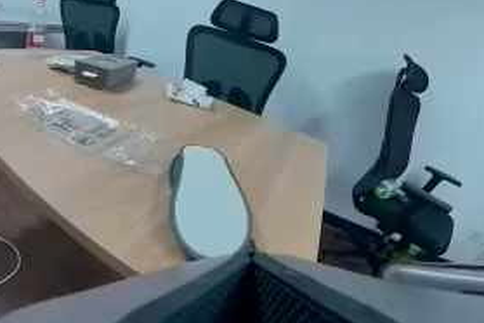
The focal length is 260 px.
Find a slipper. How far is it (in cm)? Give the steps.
Pixel: (203, 204)
Opposite edges: (169, 204), (246, 200)
Size in pixels = sqrt((246 - 169)**2 + (204 - 200)**2) = 77 px
Physical size ~ 10.8 cm
Depth = focal length * physical size / size in pixels = 260 * 10.8 / 77 = 36.5 cm
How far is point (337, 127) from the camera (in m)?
1.663
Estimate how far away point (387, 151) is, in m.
1.225
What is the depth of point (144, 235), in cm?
29.6
